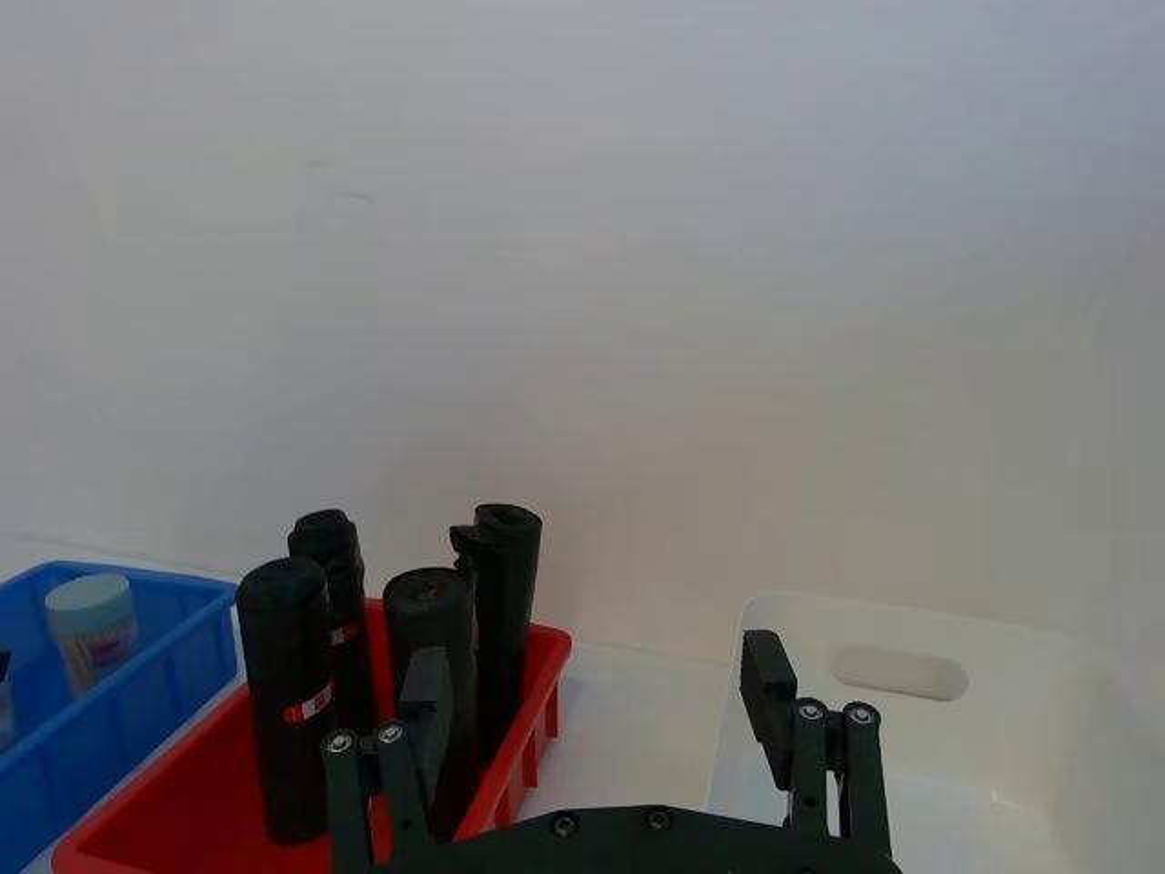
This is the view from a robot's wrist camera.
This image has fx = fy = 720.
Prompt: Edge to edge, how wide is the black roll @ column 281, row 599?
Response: Approximately 1.5 in

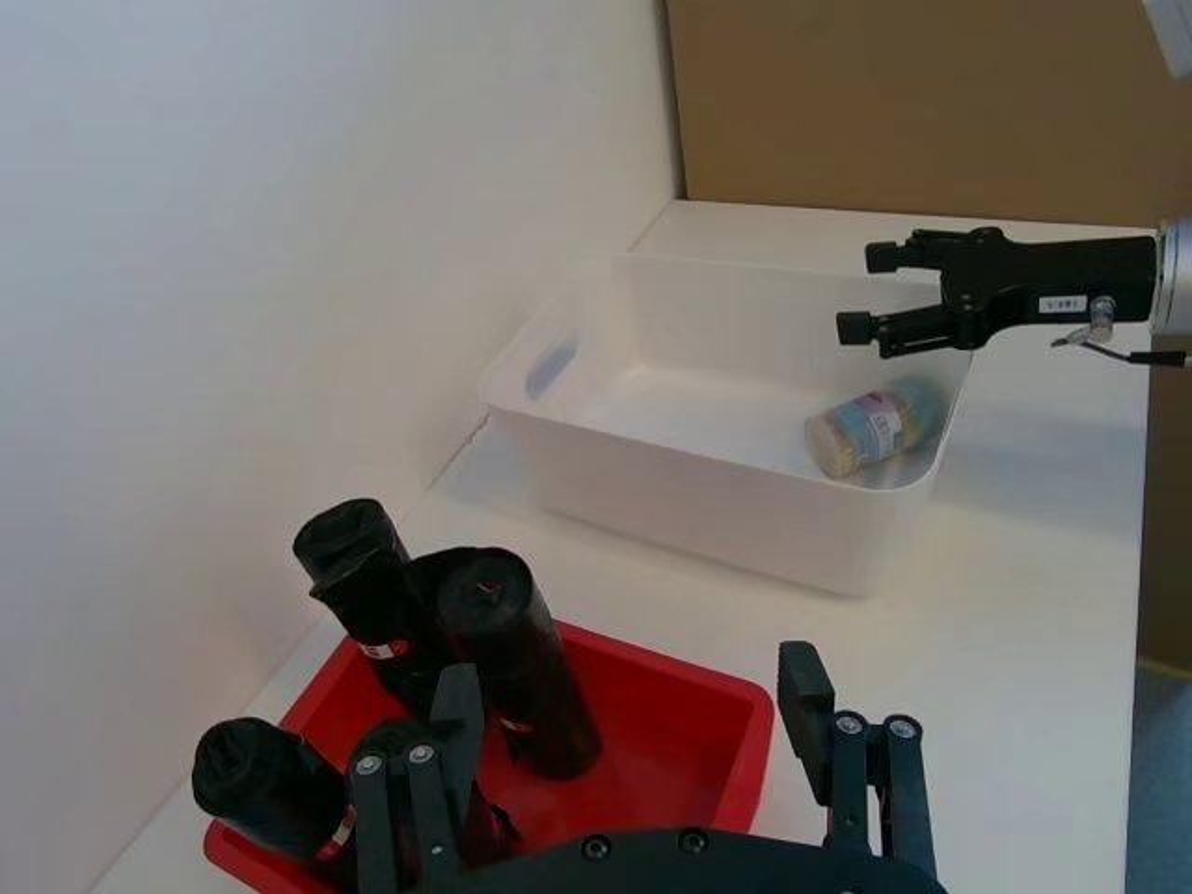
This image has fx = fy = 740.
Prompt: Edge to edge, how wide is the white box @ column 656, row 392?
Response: Approximately 8.6 in

